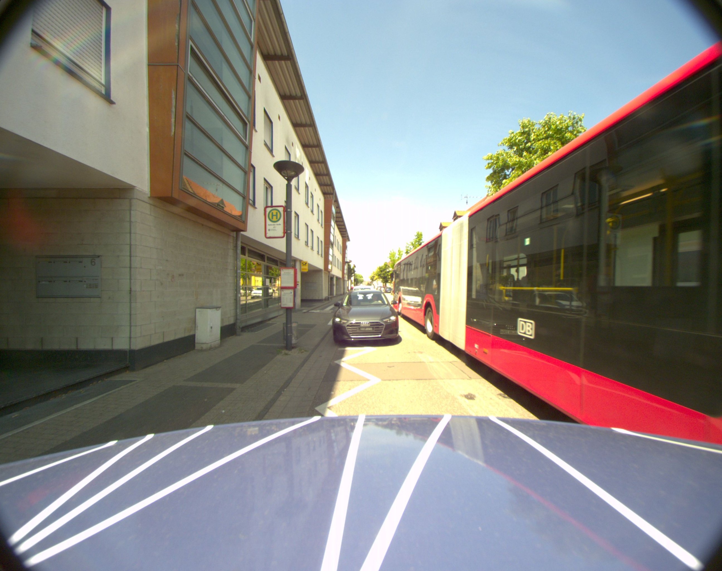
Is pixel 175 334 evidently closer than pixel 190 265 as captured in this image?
Yes

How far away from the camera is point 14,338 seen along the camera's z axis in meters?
4.30

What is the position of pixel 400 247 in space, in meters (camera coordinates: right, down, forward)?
(6.82, -7.33, 45.42)

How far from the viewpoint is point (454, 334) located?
5290 millimetres

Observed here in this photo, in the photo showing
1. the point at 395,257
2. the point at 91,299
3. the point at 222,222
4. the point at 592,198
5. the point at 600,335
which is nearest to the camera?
the point at 600,335

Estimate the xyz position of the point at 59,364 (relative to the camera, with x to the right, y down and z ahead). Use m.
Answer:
(-5.13, 1.29, 4.29)

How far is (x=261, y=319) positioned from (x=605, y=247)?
11.4m

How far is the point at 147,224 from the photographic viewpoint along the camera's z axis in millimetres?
4661

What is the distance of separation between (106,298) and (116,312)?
27cm

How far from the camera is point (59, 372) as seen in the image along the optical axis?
4.31m

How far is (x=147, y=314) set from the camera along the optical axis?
4646mm

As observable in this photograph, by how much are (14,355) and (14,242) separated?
6.22 feet

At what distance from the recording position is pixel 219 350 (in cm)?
645

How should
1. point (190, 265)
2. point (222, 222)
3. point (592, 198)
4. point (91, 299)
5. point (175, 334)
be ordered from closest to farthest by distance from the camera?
point (592, 198) → point (91, 299) → point (175, 334) → point (190, 265) → point (222, 222)

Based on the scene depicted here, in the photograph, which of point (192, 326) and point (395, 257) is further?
point (395, 257)

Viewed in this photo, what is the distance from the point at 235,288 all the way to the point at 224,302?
0.49 m

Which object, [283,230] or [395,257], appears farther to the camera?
[395,257]

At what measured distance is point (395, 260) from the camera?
4491cm

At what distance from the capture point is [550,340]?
8.36ft

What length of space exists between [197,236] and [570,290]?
26.7ft

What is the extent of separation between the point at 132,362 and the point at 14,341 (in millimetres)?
2003

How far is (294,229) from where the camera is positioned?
15.0 meters

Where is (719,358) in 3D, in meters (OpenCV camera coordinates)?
(1.87, 0.36, 1.33)
